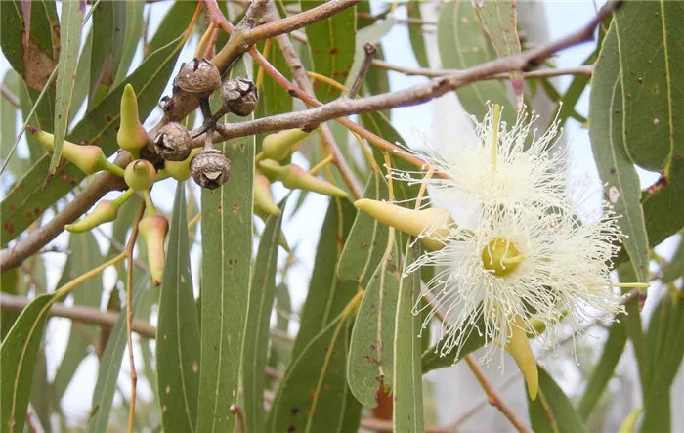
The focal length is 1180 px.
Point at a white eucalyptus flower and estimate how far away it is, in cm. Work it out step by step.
Location: (520, 275)
Opposite edges: (416, 304), (616, 249)
Size in pixels = sqrt((616 - 416)^2 + (304 - 249)^2) = 207 px
True size ≈ 3.4 cm
Depth = focal length * true size / size in pixels = 1180 * 3.4 / 207 = 19.4 cm
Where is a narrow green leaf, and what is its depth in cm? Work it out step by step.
Location: (617, 152)
Opposite edges: (611, 25), (638, 280)
Size in pixels = sqrt((638 - 611)^2 + (280 - 25)^2) = 256 px
True size ≈ 4.4 cm
Depth = focal length * true size / size in pixels = 1180 * 4.4 / 256 = 20.3 cm
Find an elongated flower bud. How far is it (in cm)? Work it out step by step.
Location: (411, 221)
Opposite edges: (355, 202), (448, 233)
Size in pixels = sqrt((448 - 355)^2 + (233 - 202)^2) = 98 px
True size ≈ 1.5 cm
Depth = focal length * true size / size in pixels = 1180 * 1.5 / 98 = 18.1 cm
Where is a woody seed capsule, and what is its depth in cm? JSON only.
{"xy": [198, 78], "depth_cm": 17.8}
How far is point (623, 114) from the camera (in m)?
0.204
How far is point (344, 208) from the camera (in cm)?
25.6
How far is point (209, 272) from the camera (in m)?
0.200
